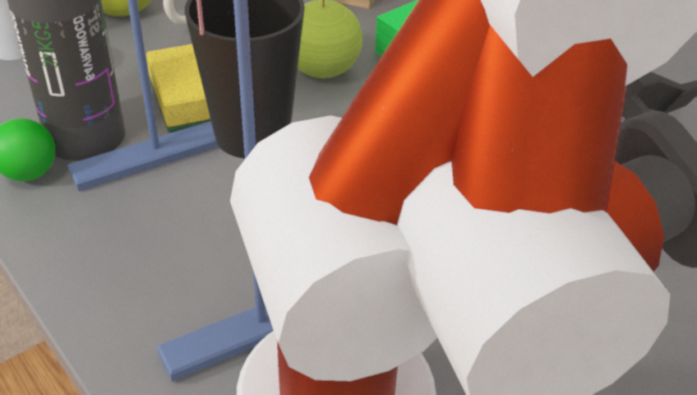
Query: What distance separates the sponge seen at (177, 87) from the cup seen at (265, 64) in inches?
Result: Measured point to point, the sponge seen at (177, 87) and the cup seen at (265, 64) are 11.5 inches apart.
Query: What distance separates the point at (678, 6) from the ball seen at (25, 150) in inches?
Result: Measured point to point, the point at (678, 6) and the ball seen at (25, 150) are 22.6 inches apart.
Query: What distance separates the point at (136, 353) from the point at (257, 383) in inches?
Result: Measured point to point, the point at (136, 353) and the point at (257, 383) are 4.5 inches apart.
Query: What distance separates the point at (88, 30) from the point at (25, 58) in inches?
Result: Measured point to point, the point at (88, 30) and the point at (25, 58) are 2.6 inches apart.
Query: What distance separates the point at (608, 162) from the point at (61, 264) in inches?
Result: Measured point to point, the point at (608, 162) and the point at (61, 264) are 19.2 inches apart.
